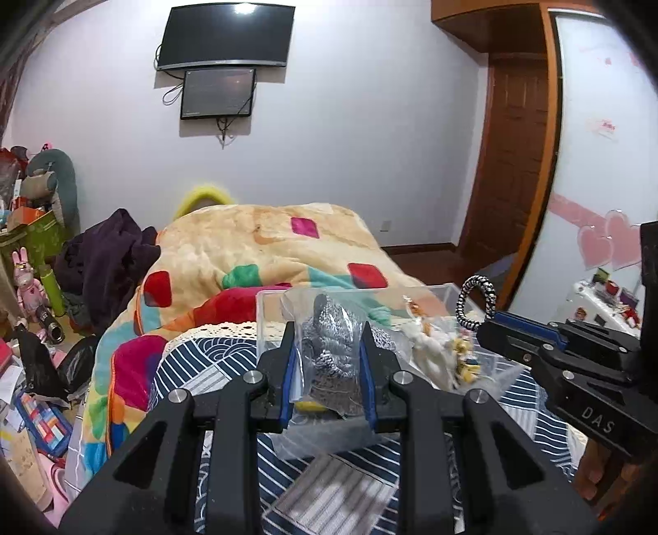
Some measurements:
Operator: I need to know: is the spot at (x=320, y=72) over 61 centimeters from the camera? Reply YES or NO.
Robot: YES
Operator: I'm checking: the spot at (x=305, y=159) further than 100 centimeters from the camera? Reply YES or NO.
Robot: YES
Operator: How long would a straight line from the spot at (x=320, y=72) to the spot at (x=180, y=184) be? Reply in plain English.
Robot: It comes to 104 centimeters.
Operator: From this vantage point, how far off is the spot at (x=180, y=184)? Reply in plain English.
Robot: Its depth is about 120 centimeters.
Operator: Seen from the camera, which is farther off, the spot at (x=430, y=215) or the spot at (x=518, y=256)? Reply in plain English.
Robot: It would be the spot at (x=430, y=215).
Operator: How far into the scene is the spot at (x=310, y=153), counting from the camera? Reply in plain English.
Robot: That's 141 centimeters.
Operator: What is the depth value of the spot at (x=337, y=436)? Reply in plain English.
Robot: It's 15 centimeters away.
